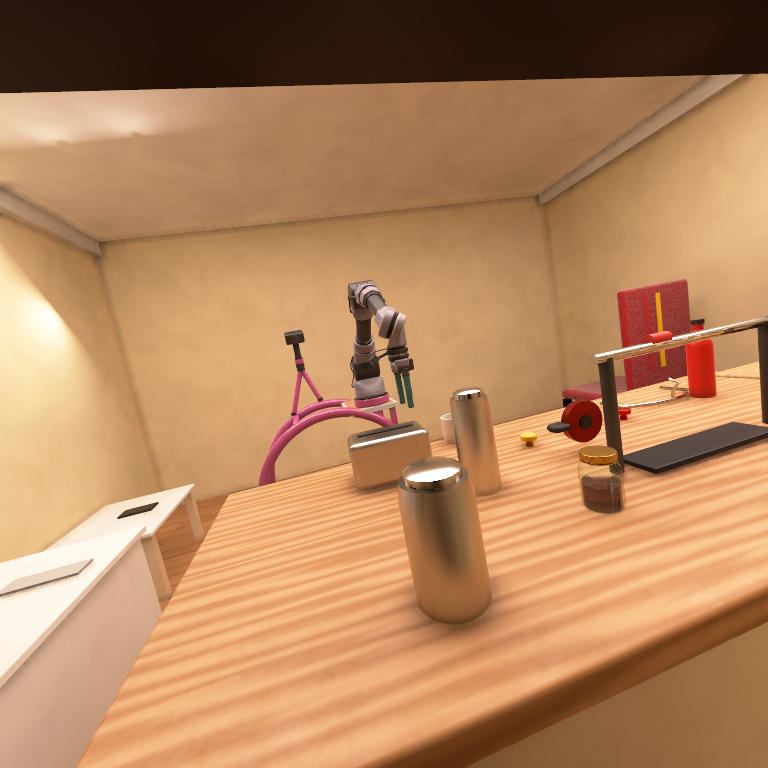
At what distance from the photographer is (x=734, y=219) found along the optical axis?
8.218 ft

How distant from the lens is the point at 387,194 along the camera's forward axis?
3.393 meters

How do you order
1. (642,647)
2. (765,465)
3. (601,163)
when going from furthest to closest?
1. (601,163)
2. (765,465)
3. (642,647)

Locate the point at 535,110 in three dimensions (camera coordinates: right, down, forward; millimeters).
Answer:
(1104, -1993, 2456)

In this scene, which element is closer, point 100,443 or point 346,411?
point 346,411

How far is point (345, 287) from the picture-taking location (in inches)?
149.16

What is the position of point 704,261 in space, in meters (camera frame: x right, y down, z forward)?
(2.604, -0.995, 2.738)

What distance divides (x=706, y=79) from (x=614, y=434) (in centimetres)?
342.9

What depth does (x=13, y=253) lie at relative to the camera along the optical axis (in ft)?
7.443

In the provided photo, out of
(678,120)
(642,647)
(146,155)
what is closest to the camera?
(642,647)

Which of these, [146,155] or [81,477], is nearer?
[146,155]

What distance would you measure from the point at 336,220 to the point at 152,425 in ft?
9.545

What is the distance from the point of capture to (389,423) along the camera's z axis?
1658mm

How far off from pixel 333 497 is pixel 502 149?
3.312m

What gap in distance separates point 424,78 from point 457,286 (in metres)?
4.306

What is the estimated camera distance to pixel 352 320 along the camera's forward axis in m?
3.835

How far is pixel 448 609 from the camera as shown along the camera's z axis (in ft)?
1.439

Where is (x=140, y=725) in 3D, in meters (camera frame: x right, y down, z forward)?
(-0.278, 0.390, 0.385)

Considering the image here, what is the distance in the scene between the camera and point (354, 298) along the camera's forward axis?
1.287 metres

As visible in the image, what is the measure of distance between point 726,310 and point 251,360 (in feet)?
13.971

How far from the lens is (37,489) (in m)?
2.065

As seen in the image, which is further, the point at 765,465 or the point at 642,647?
the point at 765,465

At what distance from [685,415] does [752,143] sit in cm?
275.6
